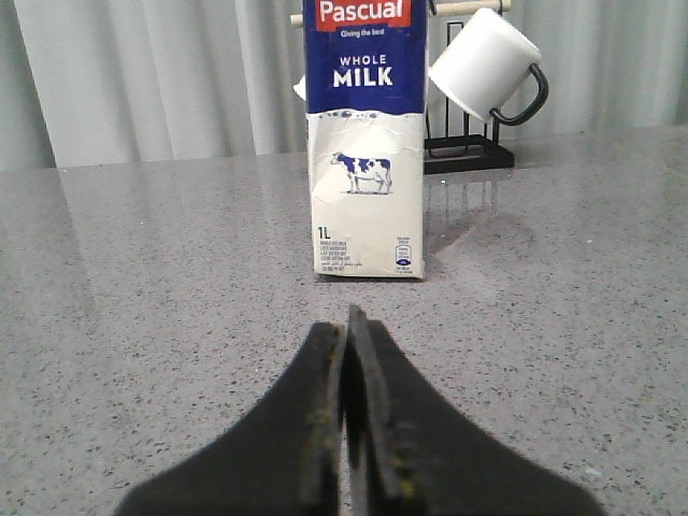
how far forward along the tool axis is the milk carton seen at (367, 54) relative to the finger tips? approx. 22.8 cm
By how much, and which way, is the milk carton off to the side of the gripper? 1.7 cm right
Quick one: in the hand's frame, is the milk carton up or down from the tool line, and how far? 6.3 cm up
